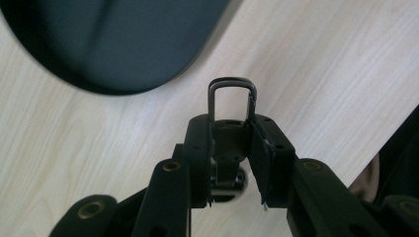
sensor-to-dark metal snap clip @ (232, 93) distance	18.8 centimetres
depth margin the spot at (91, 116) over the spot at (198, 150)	11.8 centimetres
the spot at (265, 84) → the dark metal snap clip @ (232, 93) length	2.9 centimetres
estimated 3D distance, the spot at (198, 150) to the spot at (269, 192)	3.1 centimetres
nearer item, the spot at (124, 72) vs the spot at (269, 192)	the spot at (269, 192)
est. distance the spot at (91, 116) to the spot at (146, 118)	5.1 centimetres
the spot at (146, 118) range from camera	19.5 centimetres
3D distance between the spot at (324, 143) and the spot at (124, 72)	19.1 centimetres
